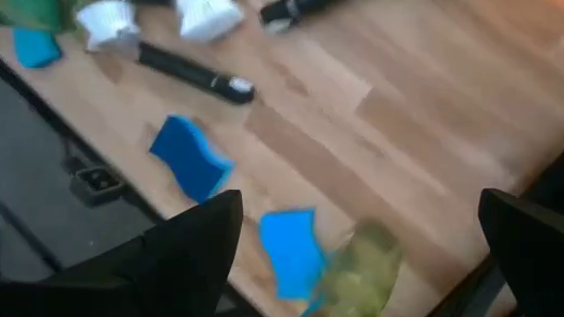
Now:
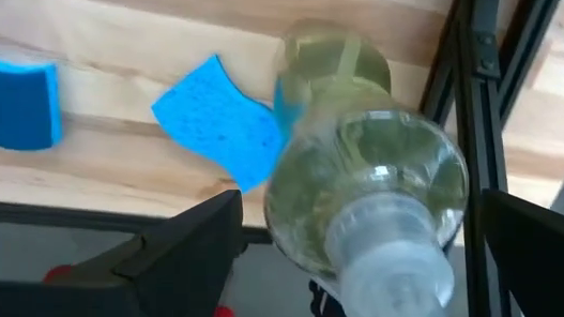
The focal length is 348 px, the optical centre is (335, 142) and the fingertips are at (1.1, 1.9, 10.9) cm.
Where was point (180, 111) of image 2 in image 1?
[274, 227]
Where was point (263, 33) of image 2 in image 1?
[345, 212]
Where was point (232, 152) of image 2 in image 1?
[286, 265]
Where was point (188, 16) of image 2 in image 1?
[310, 181]
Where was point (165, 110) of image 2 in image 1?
[266, 221]
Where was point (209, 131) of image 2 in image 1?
[281, 246]
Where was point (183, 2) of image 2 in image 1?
[313, 173]
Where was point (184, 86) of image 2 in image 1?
[284, 215]
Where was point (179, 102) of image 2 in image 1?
[276, 222]
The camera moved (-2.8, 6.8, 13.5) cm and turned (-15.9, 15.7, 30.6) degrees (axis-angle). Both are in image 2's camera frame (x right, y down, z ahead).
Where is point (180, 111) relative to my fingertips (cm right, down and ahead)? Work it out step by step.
Same point in image 1: (274, 227)
Lens distortion: small
With the camera's turn undone = (274, 227) rotated by (15.9, -15.7, -30.6) degrees = (207, 180)
Disparity in y = 180 − 111 = 69 px
Pixels from centre = 180 − 142 = 38 px
Depth = (focal length × move down − pixels from centre × move ahead) ÷ disparity = (348 × 6.8 − 38 × 13.5) ÷ 69 = (2366.4 − 513) ÷ 69 = 1853.4 ÷ 69 = 26.9 cm
Right of the camera = (x − centre x) × depth ÷ focal length = (180 − 335) × 26.9 ÷ 348 = -12.0 cm
Down from the camera = (y − centre y) × depth ÷ focal length = (111 − 142) × 26.9 ÷ 348 = -2.4 cm
From the fingertips = (right, down, depth) − fingertips = (-12.0, -2.4, 26.9) − (1.1, 1.9, 10.9) = (-13.1, -4.3, 16.0) cm
Between the fingers? no
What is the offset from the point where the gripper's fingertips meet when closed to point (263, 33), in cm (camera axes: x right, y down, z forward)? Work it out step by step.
Same point in image 1: (345, 212)
Lens distortion: small
With the camera's turn undone = (345, 212) rotated by (15.9, -15.7, -30.6) degrees = (262, 129)
Disparity in y = 129 − 33 = 96 px
Pixels from centre = 129 − 142 = -13 px
Depth = (focal length × move down − pixels from centre × move ahead) ÷ disparity = (348 × 6.8 − (-13) × 13.5) ÷ 96 = (2366.4 − (-175.5)) ÷ 96 = 2541.9 ÷ 96 = 26.5 cm
Right of the camera = (x − centre x) × depth ÷ focal length = (263 − 335) × 26.5 ÷ 348 = -5.5 cm
Down from the camera = (y − centre y) × depth ÷ focal length = (33 − 142) × 26.5 ÷ 348 = -8.3 cm
From the fingertips = (right, down, depth) − fingertips = (-5.5, -8.3, 26.5) − (1.1, 1.9, 10.9) = (-6.6, -10.2, 15.6) cm
Between the fingers? no
